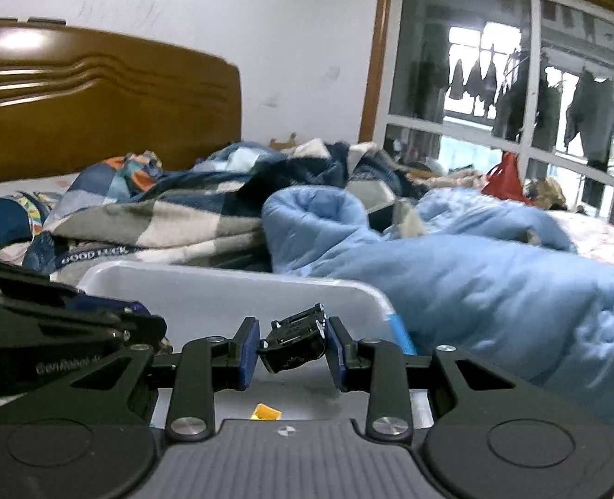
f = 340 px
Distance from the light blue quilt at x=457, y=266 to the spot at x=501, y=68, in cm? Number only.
241.6
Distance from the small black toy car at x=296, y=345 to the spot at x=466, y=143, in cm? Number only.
252.2
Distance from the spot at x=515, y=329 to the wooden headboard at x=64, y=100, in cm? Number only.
134.3
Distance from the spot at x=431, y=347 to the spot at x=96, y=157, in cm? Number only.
125.3
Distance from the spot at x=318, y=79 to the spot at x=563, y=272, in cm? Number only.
227.2
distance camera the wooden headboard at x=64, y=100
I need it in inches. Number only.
35.4
